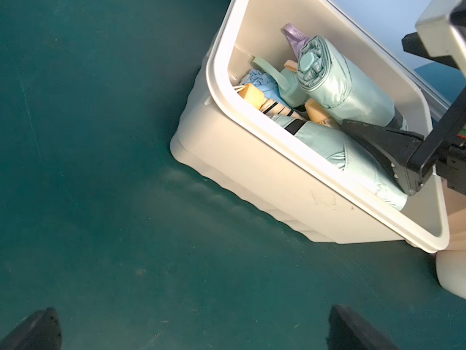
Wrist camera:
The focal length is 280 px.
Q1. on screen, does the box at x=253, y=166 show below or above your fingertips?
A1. Above.

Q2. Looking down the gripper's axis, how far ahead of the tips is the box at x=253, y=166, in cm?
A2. Approx. 16.2 centimeters.

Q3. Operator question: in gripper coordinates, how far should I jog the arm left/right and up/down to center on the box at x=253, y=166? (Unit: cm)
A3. 5.5 centimeters to the right, 4.7 centimeters down.

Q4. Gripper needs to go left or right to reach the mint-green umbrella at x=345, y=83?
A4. Right.

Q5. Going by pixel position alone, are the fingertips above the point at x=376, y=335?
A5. Yes.

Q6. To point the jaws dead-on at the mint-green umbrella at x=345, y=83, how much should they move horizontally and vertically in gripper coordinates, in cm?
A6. 12.8 centimeters to the right, 2.3 centimeters up.

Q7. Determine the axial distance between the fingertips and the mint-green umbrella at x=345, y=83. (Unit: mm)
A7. Approx. 172 millimeters.

